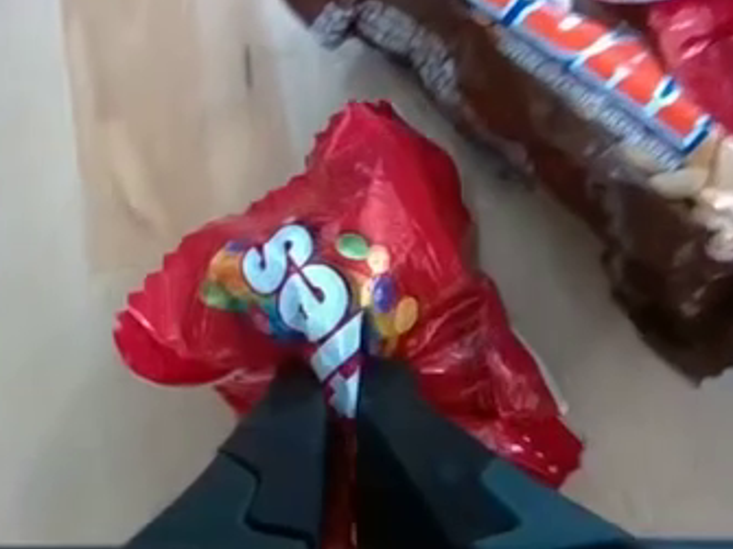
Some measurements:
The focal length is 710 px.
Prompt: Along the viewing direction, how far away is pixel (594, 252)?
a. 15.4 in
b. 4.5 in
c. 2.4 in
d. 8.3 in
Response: b.

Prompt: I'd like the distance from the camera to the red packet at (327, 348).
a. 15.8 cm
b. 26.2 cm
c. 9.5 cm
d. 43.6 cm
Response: c.

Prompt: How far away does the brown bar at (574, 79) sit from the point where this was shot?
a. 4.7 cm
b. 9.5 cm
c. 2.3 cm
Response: b.

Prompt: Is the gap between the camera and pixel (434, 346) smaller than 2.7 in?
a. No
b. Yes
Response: a.

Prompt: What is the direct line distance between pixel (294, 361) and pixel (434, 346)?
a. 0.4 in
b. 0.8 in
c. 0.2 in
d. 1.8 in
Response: b.

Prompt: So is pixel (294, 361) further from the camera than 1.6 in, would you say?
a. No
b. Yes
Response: b.

